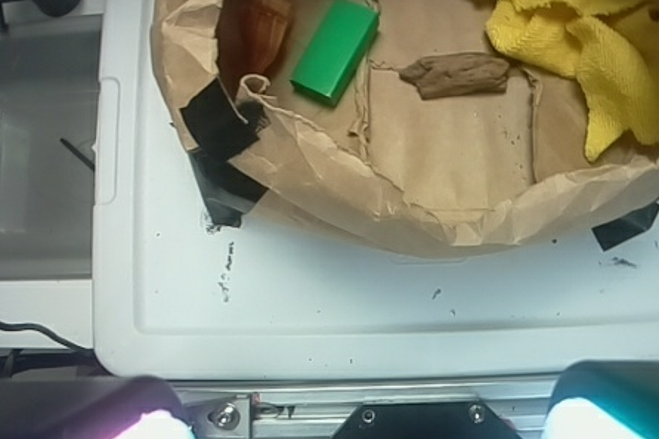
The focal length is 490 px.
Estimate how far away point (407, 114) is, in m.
0.298
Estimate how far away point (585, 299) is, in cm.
28.5
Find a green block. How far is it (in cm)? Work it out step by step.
Location: (334, 48)
Opposite edges: (309, 95), (363, 3)
Apparent size = sqrt((363 - 309)^2 + (95 - 3)^2) = 107 px
Physical size ≈ 6.5 cm
Depth = focal length * physical size / apparent size = 490 * 6.5 / 107 = 29.8 cm
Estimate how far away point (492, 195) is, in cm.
29.2
